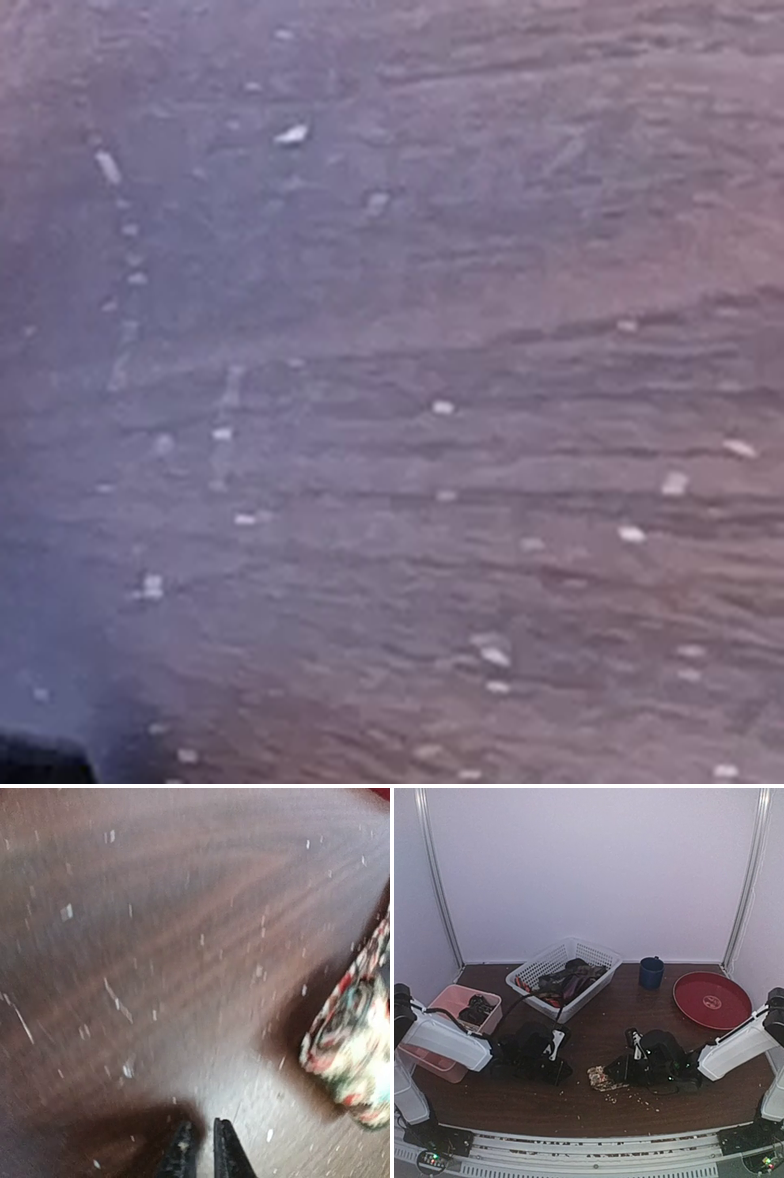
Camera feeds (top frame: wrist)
Input: Tell me how much more distant point (172,293) is than point (570,740). I need it in cm. Leave out the unit.
Output: 8.2
Input: How far is point (702,387) from where the picture was taken in cm? Leave out the unit.
Output: 12.1
Input: the depth at point (464,338) in cm? Leave out the unit.
Output: 14.9
Input: How far is point (172,293) away from point (464,338) in cm? Leave out the unit.
Output: 7.2
Input: What depth does the camera see point (547,717) at in cm? Leave out the unit.
Output: 12.6
Input: For this image, determine the depth of point (778,551). I need it in cm. Leave out the unit.
Output: 11.0
